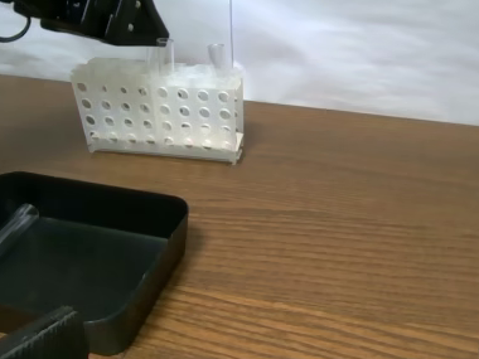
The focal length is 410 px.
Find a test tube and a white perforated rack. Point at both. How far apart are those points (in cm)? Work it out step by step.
Test tube: pixel (164, 42), depth ≈ 41.7 cm
White perforated rack: pixel (161, 107), depth ≈ 43.9 cm
Offset in the image plane ≈ 6.2 cm
Depth offset = 43.9 - 41.7 = 2.2 cm
Straight-line distance = √(offset in the image plane² + depth offset²) = √(6.2² + 2.2²) = 6.6 cm
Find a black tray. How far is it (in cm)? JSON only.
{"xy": [43, 242], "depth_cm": 34.9}
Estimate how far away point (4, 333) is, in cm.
27.3
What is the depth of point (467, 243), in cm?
37.3
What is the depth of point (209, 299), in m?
0.31
